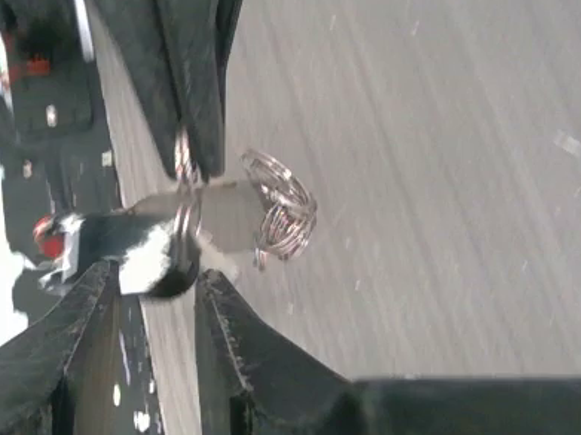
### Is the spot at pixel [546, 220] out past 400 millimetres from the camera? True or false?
true

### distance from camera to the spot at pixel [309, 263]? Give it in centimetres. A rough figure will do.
53

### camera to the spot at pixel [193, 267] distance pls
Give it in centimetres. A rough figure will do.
16

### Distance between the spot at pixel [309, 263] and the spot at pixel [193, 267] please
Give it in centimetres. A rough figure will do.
38

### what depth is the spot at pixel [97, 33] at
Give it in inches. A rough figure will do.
23

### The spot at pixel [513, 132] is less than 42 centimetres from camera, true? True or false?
false

